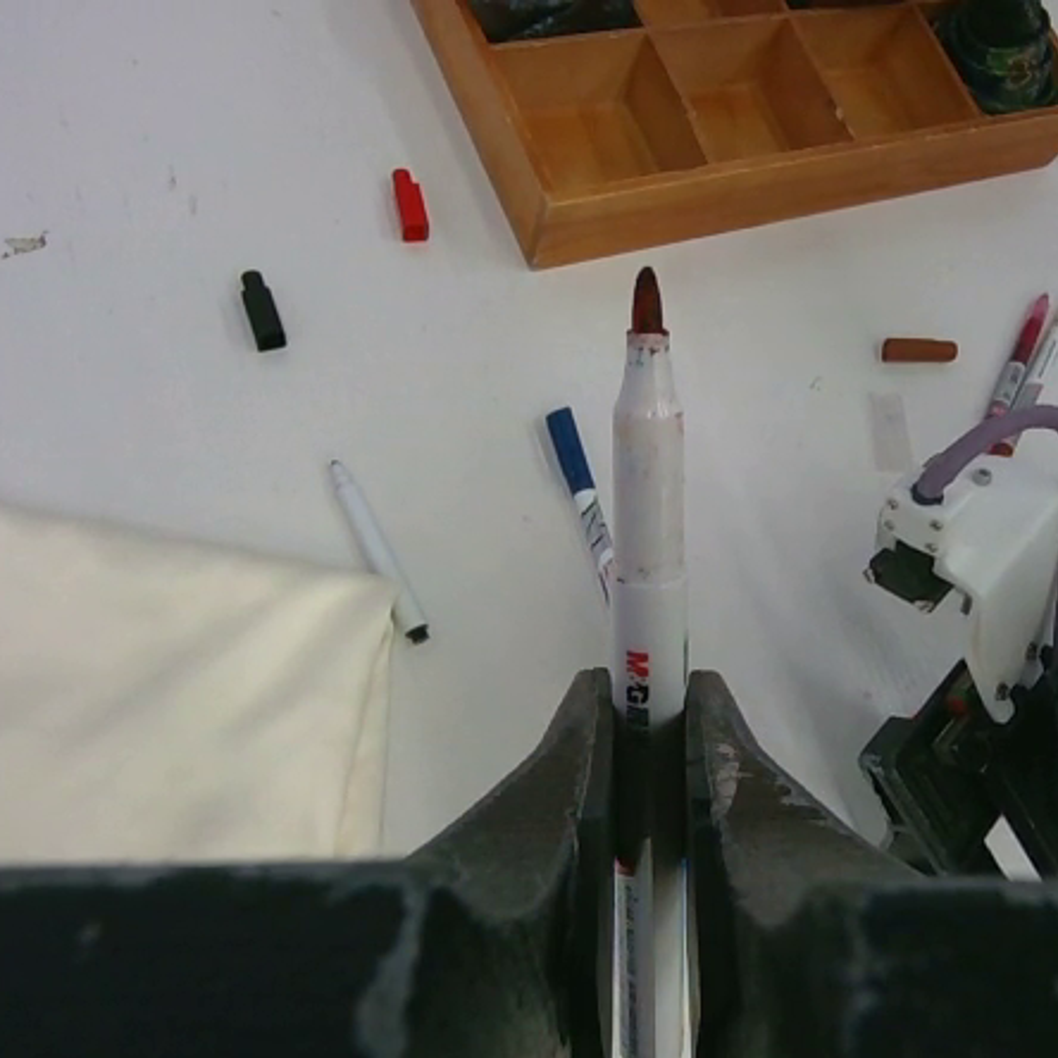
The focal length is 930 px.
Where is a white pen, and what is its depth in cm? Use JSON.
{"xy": [380, 558], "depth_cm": 37.1}
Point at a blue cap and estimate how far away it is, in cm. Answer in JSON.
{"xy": [561, 422], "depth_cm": 40.8}
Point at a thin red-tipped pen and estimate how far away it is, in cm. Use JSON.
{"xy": [639, 320], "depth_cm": 9.9}
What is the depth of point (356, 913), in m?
0.034
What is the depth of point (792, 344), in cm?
47.0
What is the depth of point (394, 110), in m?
0.449
